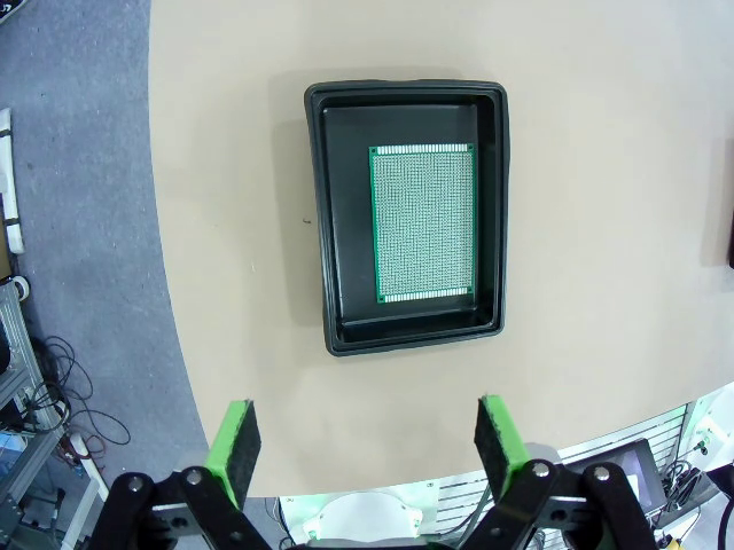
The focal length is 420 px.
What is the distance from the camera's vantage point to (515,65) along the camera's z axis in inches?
10.95

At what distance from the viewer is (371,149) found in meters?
0.283

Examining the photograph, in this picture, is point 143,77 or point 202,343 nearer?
point 202,343

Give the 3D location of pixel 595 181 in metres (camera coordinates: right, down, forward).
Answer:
(0.200, -0.087, 0.318)

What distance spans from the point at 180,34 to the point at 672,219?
0.475 metres

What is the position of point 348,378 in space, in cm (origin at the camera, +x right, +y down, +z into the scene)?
(-1.6, 8.2, 34.1)

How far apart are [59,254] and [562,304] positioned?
1.362 m

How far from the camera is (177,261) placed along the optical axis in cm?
29.0

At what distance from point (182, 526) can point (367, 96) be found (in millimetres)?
251

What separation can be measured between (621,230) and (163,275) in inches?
45.74

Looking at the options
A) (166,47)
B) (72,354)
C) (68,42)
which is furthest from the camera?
(72,354)

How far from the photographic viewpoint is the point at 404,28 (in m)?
0.260

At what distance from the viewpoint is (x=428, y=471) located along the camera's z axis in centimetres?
39.1

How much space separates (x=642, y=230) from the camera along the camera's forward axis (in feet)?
1.118

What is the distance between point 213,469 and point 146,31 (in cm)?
124.5

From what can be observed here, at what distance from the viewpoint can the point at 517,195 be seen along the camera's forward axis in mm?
312

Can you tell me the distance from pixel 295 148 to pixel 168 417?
1334 millimetres

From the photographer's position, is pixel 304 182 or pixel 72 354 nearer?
pixel 304 182

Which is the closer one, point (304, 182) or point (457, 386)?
point (304, 182)

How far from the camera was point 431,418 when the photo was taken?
36.9cm

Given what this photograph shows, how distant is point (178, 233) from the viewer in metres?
0.283

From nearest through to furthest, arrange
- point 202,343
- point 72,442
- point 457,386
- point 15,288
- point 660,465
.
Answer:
point 202,343 → point 457,386 → point 660,465 → point 15,288 → point 72,442

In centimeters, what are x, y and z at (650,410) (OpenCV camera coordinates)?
(36.6, 16.8, 42.7)
